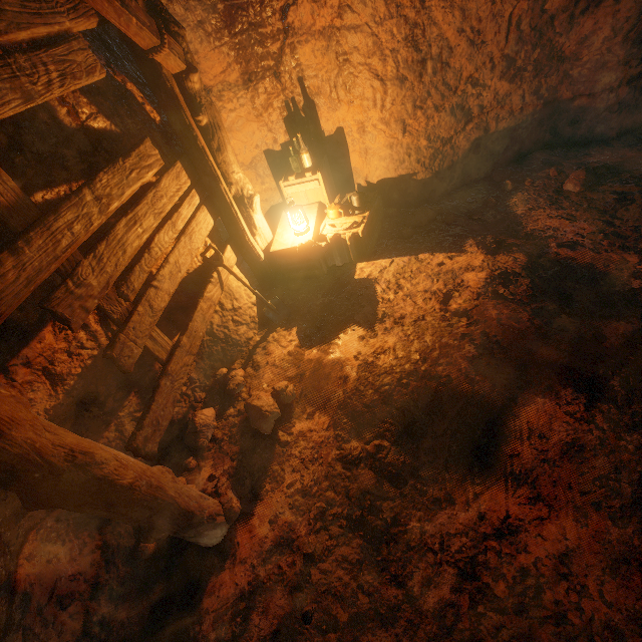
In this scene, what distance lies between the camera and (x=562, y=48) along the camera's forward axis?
4.16 meters

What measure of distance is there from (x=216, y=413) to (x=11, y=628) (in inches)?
77.6

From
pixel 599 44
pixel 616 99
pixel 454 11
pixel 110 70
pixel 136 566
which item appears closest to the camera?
pixel 136 566

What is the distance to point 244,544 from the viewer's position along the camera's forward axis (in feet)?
8.77

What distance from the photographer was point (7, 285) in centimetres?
170

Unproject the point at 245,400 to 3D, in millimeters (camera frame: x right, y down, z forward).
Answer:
(-849, 894, 3600)

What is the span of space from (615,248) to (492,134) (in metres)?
2.43

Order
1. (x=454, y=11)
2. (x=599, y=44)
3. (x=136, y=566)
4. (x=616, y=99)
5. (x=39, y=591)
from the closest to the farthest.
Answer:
(x=39, y=591) < (x=136, y=566) < (x=454, y=11) < (x=599, y=44) < (x=616, y=99)

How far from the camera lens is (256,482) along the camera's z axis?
2.96 m

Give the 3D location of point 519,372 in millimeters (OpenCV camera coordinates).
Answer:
(1765, 460, 2859)

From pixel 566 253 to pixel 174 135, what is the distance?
4.58 m

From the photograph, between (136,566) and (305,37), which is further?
(305,37)

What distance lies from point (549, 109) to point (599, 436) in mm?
4768

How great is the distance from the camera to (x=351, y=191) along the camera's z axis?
222 inches

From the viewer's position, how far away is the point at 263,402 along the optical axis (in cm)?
330

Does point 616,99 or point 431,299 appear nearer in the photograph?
point 431,299

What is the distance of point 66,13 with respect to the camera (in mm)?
2248

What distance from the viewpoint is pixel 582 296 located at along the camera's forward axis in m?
3.23

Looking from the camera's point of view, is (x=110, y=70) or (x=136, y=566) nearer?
(x=136, y=566)

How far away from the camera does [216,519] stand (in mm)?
2654

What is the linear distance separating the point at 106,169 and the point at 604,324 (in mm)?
4433

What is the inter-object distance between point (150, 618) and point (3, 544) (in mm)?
1195

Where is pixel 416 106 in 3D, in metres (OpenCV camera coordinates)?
(1.33, -2.98, 4.46)
